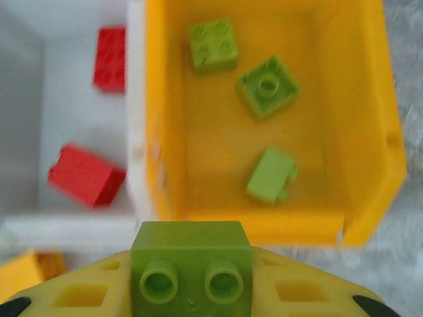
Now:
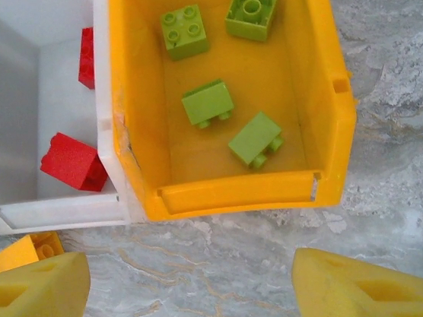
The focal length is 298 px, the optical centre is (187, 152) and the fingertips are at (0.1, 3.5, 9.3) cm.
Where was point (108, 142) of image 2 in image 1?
[140, 171]
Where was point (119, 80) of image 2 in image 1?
[156, 106]
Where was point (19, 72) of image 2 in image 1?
[24, 68]
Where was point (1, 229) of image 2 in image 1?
[2, 241]
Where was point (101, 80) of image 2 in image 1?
[135, 103]
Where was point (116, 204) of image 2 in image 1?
[134, 228]
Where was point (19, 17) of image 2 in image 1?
[29, 8]
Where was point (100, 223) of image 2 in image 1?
[114, 245]
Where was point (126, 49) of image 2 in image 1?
[165, 73]
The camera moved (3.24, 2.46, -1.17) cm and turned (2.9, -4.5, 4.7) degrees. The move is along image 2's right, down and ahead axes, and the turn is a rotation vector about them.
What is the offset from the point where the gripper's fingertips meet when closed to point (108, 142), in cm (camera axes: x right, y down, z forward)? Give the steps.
Match in image 1: (140, 171)
Lens distortion: small
Without the rotation = (140, 171) rotated by (-2.9, 4.5, -4.7) degrees = (166, 189)
Parallax in x = 166 - 108 = 58 px
Pixels from centre = 166 - 187 = -21 px
Depth = (focal length * move right - pixels from centre * move ahead) / parallax = (298 * 3.24 - (-21) * (-1.17)) / 58 = (965.52 - 24.57) / 58 = 940.95 / 58 = 16.2 cm
Right of the camera = (x - centre x) * depth / focal length = (108 - 187) * 16.2 / 298 = -4.3 cm
Down from the camera = (y - centre y) * depth / focal length = (142 - 152) * 16.2 / 298 = -0.5 cm
Offset = (right, down, depth) - fingertips = (-4.3, -0.5, 16.2) - (0.1, 3.5, 9.3) = (-4.4, -4.0, 6.9) cm
Between the fingers? no
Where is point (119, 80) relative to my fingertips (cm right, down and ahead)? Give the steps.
Match in image 1: (156, 106)
Lens distortion: small
Without the rotation = (156, 106) rotated by (-2.9, 4.5, -4.7) degrees = (177, 123)
Parallax in x = 177 - 119 = 58 px
Pixels from centre = 177 - 187 = -10 px
Depth = (focal length * move right - pixels from centre * move ahead) / parallax = (298 * 3.24 - (-10) * (-1.17)) / 58 = (965.52 - 11.7) / 58 = 953.82 / 58 = 16.4 cm
Right of the camera = (x - centre x) * depth / focal length = (119 - 187) * 16.4 / 298 = -3.7 cm
Down from the camera = (y - centre y) * depth / focal length = (80 - 152) * 16.4 / 298 = -4.0 cm
Offset = (right, down, depth) - fingertips = (-3.7, -4.0, 16.4) - (0.1, 3.5, 9.3) = (-3.8, -7.5, 7.1) cm
Between the fingers? no
